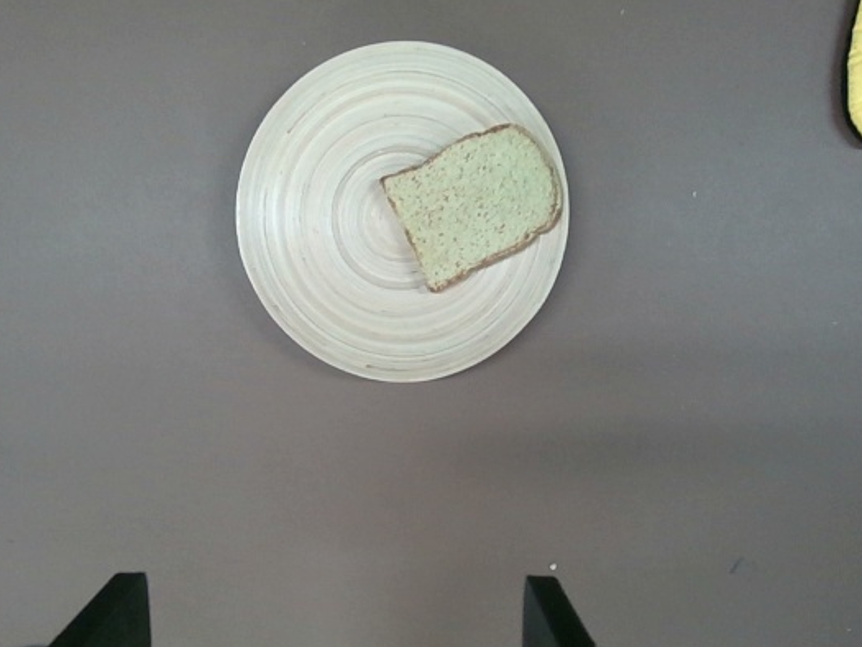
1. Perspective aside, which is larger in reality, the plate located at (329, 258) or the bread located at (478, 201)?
The plate.
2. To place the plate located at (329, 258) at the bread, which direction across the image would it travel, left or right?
Right.
